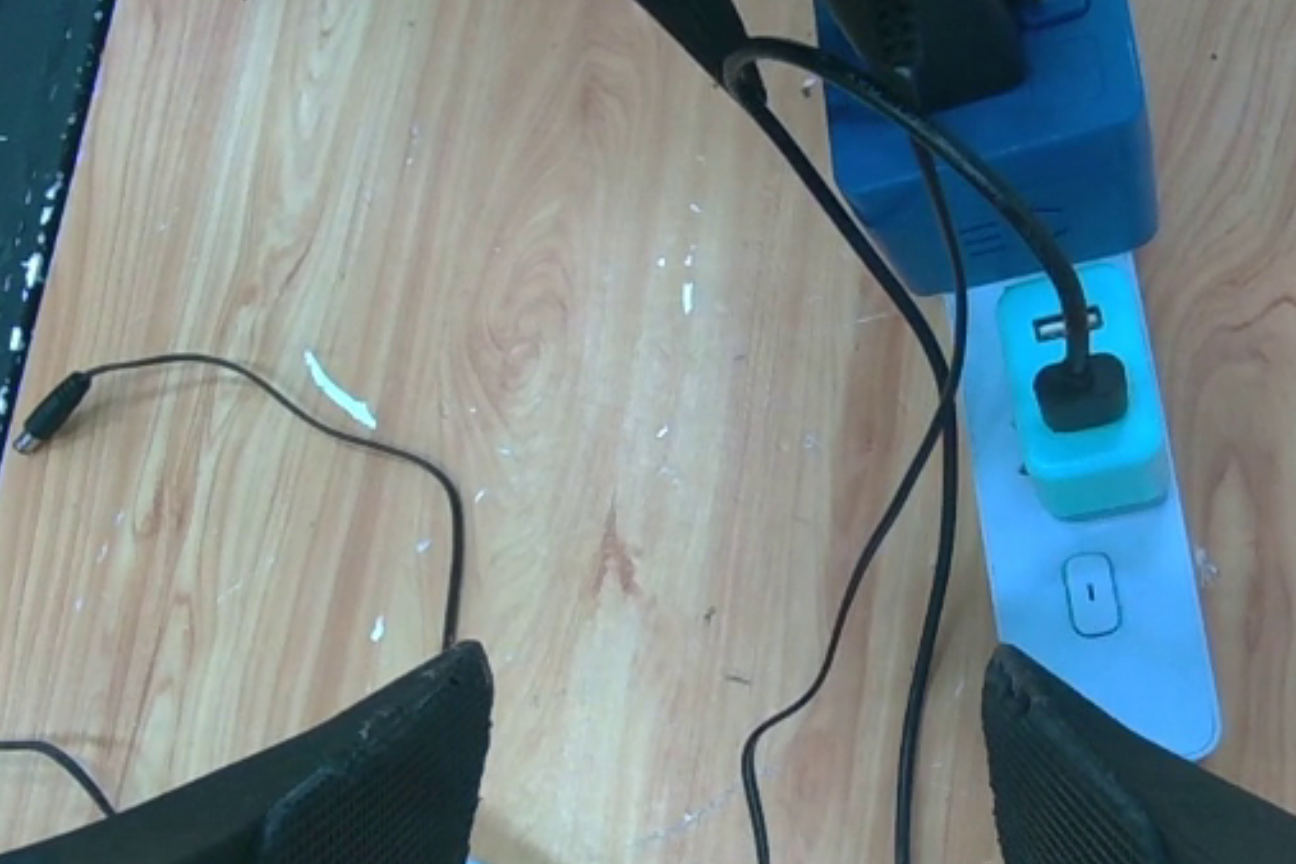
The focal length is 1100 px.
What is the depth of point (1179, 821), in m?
0.09
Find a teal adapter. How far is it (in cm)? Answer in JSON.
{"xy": [1100, 469], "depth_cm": 21.7}
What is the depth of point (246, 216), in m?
0.34
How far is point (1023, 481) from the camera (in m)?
0.25
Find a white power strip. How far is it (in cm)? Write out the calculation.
Location: (1136, 668)
Endpoints: (985, 539), (1179, 507)
Apparent span = √((1179 − 985)² + (539 − 507)²) = 197 px
Real span ≈ 4.3 cm
Distance = focal length × real span / apparent span = 1100 × 4.3 / 197 = 24.0 cm
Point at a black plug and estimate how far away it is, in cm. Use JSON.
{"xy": [67, 394], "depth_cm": 32.1}
